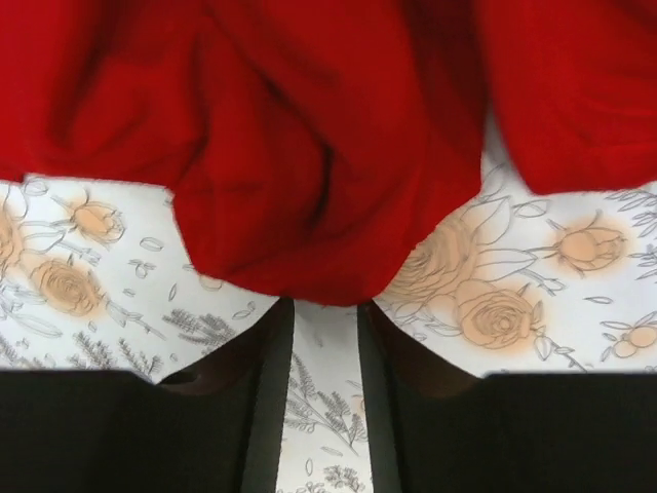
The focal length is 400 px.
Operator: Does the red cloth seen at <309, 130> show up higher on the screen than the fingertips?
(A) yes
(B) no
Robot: (A) yes
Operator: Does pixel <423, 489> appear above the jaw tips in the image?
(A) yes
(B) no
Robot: (B) no
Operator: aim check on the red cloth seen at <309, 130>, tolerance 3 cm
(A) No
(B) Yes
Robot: (A) No
